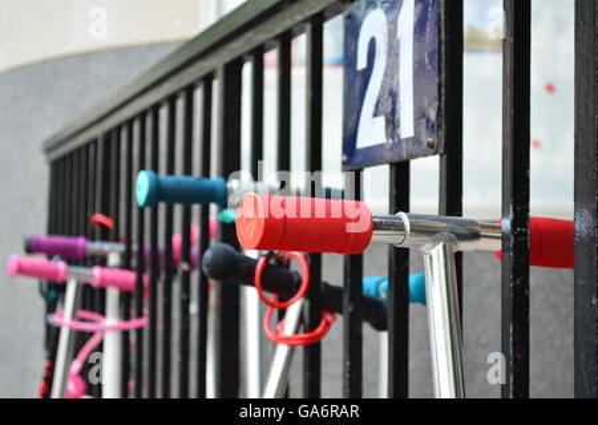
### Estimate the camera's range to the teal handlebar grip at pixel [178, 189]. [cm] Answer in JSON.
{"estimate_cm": 121.3}

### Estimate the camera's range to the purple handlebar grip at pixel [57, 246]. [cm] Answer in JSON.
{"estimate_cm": 181.0}

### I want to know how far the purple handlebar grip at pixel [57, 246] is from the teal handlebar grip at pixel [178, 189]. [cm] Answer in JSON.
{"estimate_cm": 65.3}

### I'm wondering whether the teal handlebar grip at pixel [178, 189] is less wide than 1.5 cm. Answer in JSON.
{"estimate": false}

